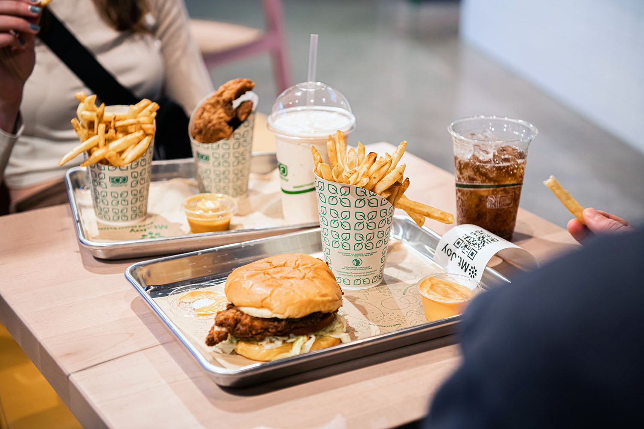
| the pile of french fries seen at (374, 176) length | 162 mm. |
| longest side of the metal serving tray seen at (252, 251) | 394 mm. |
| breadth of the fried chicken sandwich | 124 mm. |
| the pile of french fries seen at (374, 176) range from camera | 905 mm. |
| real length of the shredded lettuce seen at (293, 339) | 118 mm. |
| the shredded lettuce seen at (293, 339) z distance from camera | 820 mm. |
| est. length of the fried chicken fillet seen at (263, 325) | 111 mm. |
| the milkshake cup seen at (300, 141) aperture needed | 100 mm. |
